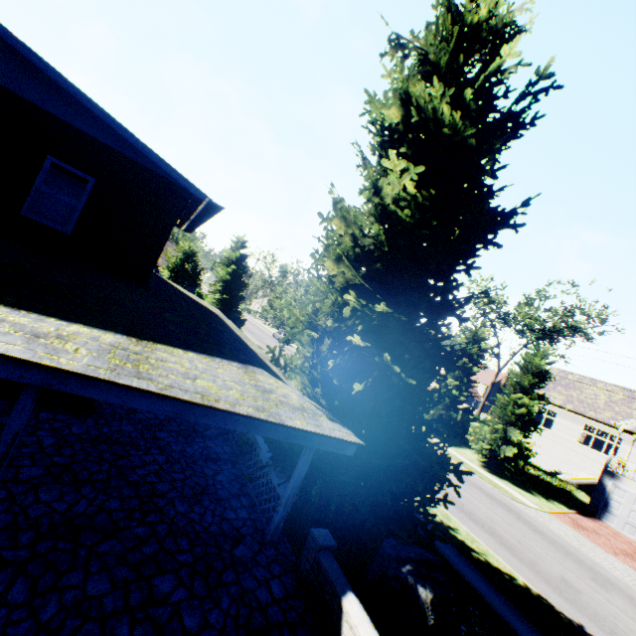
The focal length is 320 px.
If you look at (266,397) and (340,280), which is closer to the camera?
(266,397)

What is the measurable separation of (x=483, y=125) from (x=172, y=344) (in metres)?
8.43

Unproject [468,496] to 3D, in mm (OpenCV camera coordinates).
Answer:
(7878, 9334, 16641)

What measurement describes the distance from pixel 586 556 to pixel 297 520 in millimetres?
16414

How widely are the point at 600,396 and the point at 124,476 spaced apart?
132ft

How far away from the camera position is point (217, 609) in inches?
206

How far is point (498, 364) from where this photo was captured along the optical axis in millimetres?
47438

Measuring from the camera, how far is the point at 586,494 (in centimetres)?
2694

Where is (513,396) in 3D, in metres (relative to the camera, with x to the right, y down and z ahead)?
(15.25, 6.09, 24.83)

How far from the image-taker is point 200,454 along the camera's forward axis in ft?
31.2

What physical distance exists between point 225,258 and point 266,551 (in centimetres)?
2761

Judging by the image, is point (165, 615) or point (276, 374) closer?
point (165, 615)

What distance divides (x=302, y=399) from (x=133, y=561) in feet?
13.5

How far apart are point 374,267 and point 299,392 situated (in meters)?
3.78

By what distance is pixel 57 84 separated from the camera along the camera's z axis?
7641 millimetres

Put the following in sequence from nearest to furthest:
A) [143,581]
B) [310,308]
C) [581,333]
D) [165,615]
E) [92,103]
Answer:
[165,615]
[143,581]
[92,103]
[581,333]
[310,308]

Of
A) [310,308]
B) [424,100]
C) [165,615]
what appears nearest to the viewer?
[165,615]

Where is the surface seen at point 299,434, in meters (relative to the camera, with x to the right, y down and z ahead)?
(-0.37, 2.34, 6.37)

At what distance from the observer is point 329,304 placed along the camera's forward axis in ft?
26.2

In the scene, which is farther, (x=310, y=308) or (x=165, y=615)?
(x=310, y=308)

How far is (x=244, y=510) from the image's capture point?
7.93 m

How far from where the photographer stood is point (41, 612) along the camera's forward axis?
4.18 meters

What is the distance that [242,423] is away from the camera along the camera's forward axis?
5.80 meters
